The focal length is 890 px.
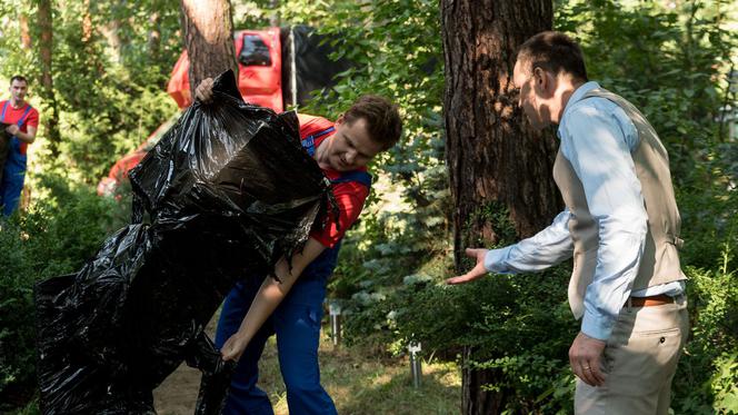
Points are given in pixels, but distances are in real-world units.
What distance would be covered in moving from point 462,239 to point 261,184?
1.23 metres

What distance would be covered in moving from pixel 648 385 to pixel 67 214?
5972 mm

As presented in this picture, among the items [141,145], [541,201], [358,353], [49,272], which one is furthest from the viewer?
[141,145]

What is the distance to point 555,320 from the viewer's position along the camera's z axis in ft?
12.0

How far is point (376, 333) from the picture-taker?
188 inches

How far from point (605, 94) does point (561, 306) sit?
123cm

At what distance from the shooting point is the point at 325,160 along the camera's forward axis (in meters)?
3.59

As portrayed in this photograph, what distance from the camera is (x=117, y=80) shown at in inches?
635

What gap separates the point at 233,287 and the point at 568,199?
1.58 metres

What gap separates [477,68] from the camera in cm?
418

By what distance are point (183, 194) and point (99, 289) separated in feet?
1.62

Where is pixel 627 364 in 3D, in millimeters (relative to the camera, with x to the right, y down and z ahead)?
(744, 451, 2549)

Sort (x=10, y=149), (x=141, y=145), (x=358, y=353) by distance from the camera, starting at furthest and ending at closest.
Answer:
(x=141, y=145) > (x=10, y=149) > (x=358, y=353)

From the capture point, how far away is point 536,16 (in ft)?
13.8

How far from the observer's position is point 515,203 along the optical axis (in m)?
4.14

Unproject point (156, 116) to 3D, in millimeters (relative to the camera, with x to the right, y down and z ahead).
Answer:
(-3866, -1655, 16078)

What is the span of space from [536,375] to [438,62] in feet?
11.4

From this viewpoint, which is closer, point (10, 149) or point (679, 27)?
point (679, 27)

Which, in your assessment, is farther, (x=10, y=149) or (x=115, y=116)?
(x=115, y=116)

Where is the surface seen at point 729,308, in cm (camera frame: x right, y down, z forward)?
(146, 41, 360)

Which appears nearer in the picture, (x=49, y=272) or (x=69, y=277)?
(x=69, y=277)

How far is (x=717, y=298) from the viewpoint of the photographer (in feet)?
11.3

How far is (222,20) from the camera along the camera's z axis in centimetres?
749
